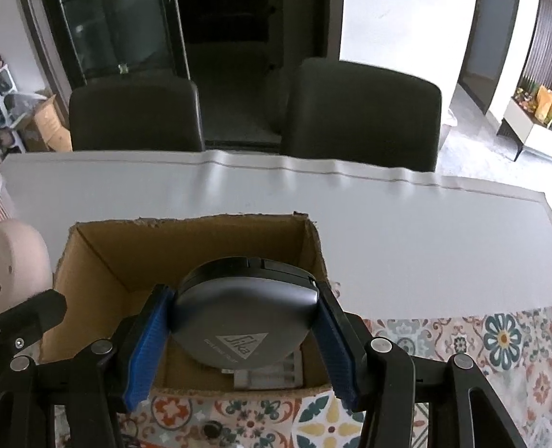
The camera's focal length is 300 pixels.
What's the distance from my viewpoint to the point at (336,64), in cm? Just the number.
59.8

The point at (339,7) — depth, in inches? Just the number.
36.8

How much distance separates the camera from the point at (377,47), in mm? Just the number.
1057

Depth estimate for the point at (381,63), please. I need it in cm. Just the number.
111.8

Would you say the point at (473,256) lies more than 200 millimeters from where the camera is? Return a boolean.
True

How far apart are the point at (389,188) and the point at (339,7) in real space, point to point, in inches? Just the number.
35.6

